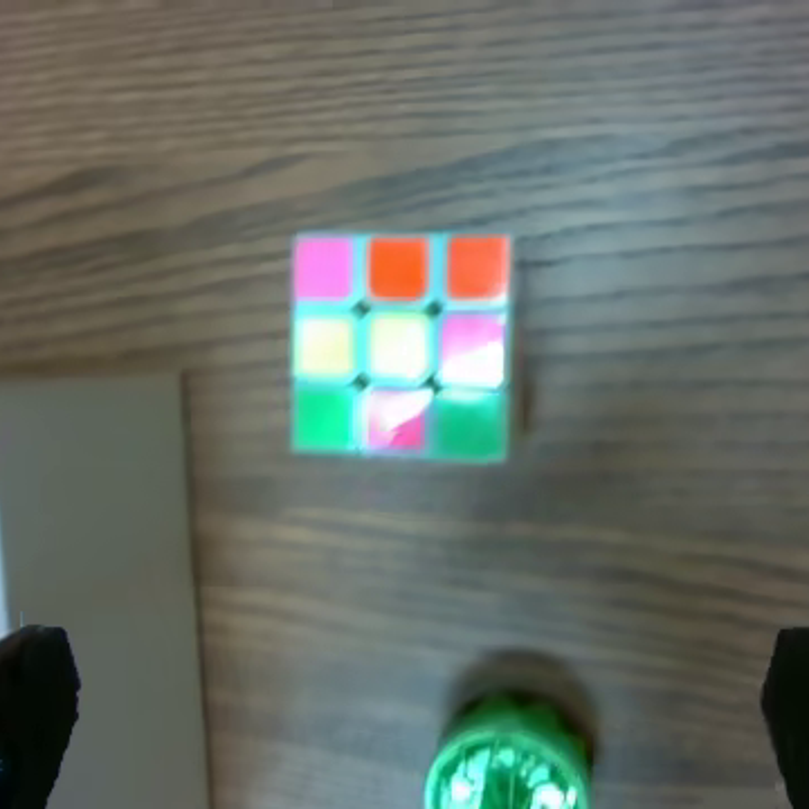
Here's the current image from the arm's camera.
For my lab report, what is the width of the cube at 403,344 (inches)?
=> Probably around 2.1 in.
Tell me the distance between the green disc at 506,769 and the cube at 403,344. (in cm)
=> roughly 13.3 cm
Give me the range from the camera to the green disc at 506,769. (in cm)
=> Its depth is about 21.7 cm.
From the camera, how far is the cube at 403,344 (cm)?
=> Estimated at 17.9 cm.
